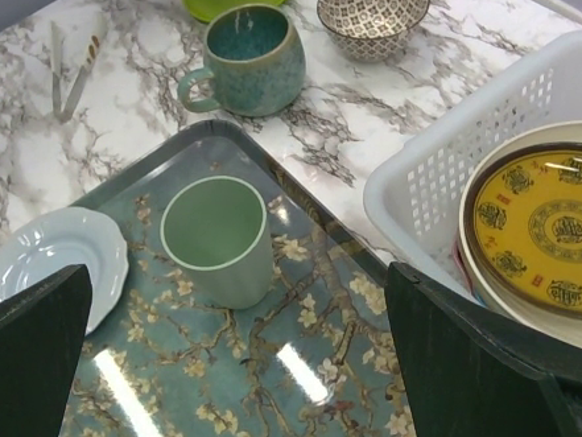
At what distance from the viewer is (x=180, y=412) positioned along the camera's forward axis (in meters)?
0.41

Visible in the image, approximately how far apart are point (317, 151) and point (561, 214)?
0.23m

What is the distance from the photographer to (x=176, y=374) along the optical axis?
423mm

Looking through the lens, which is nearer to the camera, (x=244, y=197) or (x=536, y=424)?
(x=536, y=424)

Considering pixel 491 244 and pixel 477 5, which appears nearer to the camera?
pixel 491 244

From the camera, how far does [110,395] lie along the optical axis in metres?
0.42

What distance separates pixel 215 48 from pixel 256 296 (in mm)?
270

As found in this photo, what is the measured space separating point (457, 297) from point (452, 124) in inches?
12.17

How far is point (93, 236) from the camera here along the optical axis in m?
0.48

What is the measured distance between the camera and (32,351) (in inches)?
4.25

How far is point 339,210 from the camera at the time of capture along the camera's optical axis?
1.620ft

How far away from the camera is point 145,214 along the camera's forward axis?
0.51 metres

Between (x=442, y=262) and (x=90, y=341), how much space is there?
1.029ft

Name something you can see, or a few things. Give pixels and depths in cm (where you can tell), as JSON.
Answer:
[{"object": "dark teal mug", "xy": [251, 58]}, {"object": "white lattice bin", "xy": [425, 170], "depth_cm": 40.5}, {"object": "amber-yellow plate", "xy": [570, 231], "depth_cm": 39.3}, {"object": "speckled bowl", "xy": [372, 9], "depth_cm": 59.8}]

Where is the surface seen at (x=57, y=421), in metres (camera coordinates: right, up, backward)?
(-0.056, -0.049, -0.122)

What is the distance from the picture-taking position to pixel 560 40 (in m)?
0.43

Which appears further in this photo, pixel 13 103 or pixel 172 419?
pixel 13 103

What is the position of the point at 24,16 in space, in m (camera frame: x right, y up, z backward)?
(-0.415, 0.315, -0.769)
